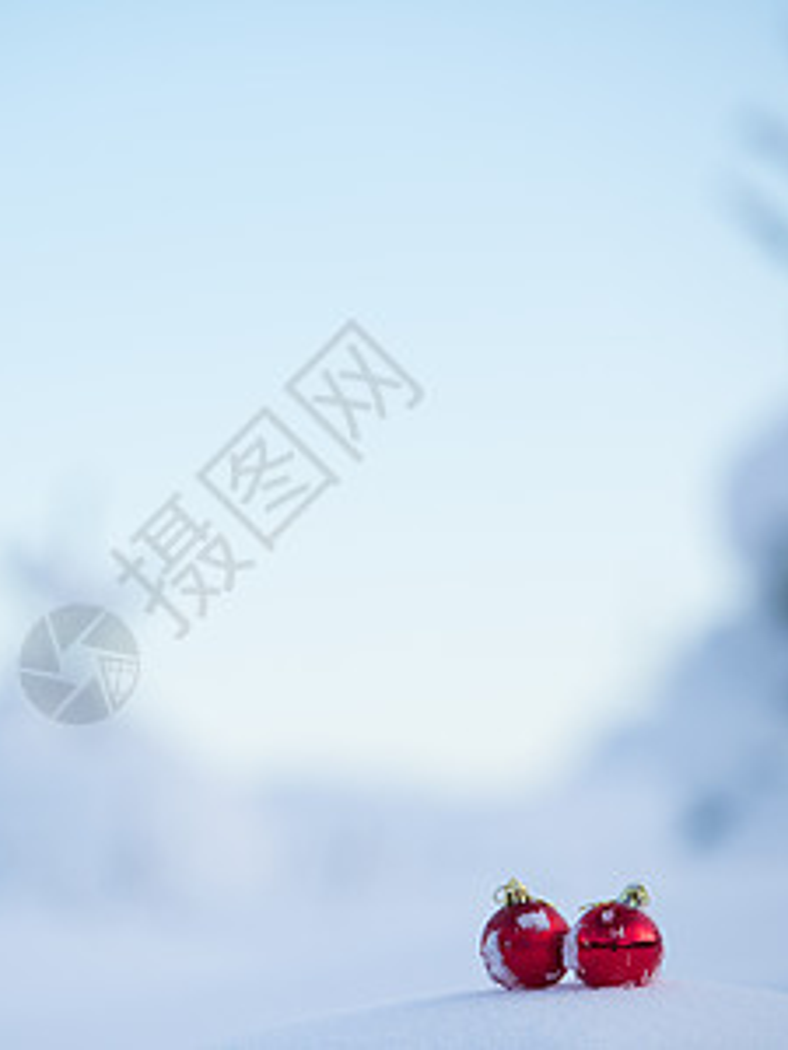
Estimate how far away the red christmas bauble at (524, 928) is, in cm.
304.1
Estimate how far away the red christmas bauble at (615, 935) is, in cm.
293.4
